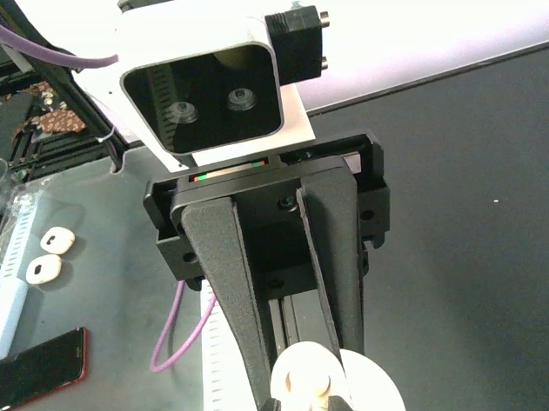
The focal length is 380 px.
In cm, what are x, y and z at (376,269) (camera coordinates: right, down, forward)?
(13.7, 8.6, 49.8)

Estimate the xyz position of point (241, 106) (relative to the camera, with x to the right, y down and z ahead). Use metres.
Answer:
(-0.010, -0.032, 0.122)

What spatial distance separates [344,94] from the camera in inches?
30.14

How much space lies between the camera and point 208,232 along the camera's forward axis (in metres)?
0.14

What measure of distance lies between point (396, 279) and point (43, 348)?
0.51 meters

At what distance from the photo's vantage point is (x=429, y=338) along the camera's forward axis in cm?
43.2

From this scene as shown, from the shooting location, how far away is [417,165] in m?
0.58

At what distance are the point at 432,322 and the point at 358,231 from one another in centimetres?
36.9

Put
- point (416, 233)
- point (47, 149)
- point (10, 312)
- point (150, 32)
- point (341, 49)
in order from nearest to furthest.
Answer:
point (150, 32) < point (416, 233) < point (10, 312) < point (341, 49) < point (47, 149)

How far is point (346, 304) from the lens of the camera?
0.420 feet

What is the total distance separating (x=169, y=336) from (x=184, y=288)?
2.75 inches

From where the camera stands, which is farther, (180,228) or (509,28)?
(509,28)

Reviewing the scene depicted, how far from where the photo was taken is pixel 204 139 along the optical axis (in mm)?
132

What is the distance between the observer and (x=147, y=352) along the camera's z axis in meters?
0.52

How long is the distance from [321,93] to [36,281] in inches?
23.97

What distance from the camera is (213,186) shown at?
15.1cm

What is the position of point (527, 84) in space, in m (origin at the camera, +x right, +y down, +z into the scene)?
(0.429, -0.205, 0.610)

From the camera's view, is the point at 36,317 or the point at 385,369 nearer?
the point at 385,369

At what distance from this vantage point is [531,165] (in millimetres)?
522

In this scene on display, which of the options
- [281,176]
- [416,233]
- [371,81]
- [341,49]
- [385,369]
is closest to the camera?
[281,176]

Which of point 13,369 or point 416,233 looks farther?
point 13,369

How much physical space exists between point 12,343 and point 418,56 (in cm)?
85.2

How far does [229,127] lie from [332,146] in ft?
0.16
